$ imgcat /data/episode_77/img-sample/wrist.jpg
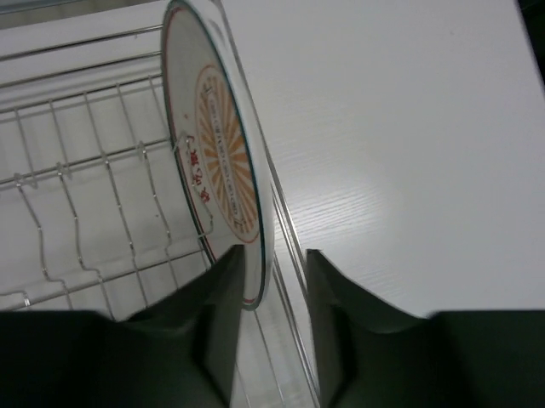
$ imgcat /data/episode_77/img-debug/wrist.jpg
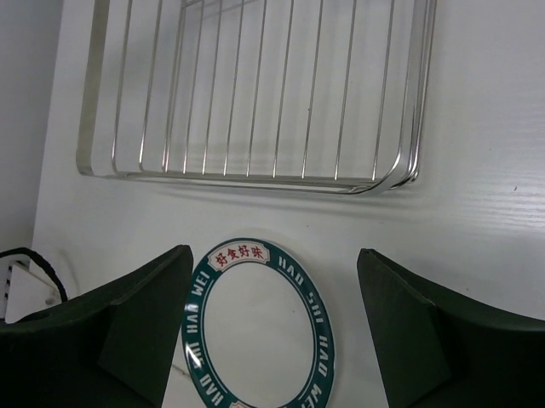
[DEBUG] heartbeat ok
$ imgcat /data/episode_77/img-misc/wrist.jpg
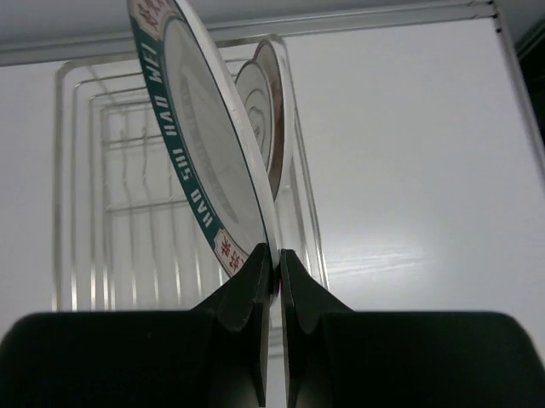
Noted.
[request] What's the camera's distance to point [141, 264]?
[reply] 48.7 cm
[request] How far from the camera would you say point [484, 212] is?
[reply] 49.6 cm
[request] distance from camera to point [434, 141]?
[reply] 52.3 cm
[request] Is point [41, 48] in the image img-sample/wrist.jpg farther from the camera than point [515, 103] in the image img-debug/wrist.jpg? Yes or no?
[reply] yes
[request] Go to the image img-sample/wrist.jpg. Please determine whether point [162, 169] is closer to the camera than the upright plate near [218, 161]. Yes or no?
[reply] no
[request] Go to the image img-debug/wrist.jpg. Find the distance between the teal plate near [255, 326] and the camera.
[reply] 31.1 cm
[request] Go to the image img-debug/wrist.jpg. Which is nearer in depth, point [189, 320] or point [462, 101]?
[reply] point [462, 101]
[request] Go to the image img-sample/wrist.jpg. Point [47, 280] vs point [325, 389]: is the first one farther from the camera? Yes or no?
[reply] yes
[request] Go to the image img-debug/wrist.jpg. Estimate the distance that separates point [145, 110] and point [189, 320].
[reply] 28.8 cm
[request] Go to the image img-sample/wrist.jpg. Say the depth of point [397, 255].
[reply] 35.7 cm
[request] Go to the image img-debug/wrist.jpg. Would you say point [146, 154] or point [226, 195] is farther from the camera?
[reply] point [146, 154]
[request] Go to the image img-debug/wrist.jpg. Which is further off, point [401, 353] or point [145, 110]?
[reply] point [145, 110]
